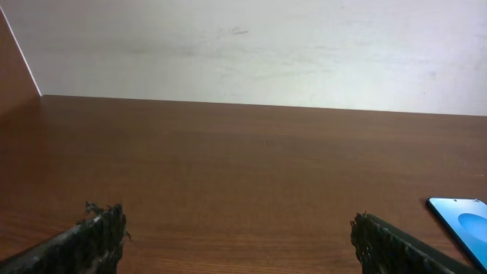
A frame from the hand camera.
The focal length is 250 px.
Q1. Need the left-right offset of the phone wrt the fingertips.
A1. Right: 28.5 cm

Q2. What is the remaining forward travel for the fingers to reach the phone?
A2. 17.5 cm

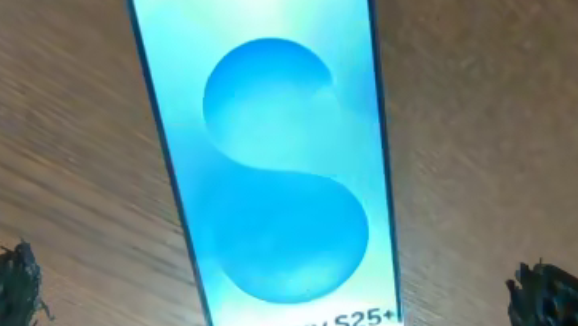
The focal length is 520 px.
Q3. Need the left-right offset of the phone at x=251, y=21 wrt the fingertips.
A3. Left: 1.0 cm

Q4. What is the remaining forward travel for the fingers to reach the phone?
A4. 8.7 cm

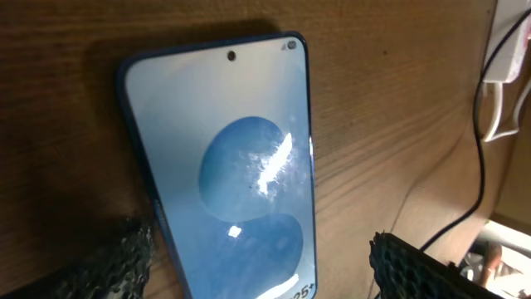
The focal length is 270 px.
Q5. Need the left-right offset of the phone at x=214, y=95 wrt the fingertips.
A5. Left: 1.6 cm

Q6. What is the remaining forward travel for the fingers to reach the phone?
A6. 1.8 cm

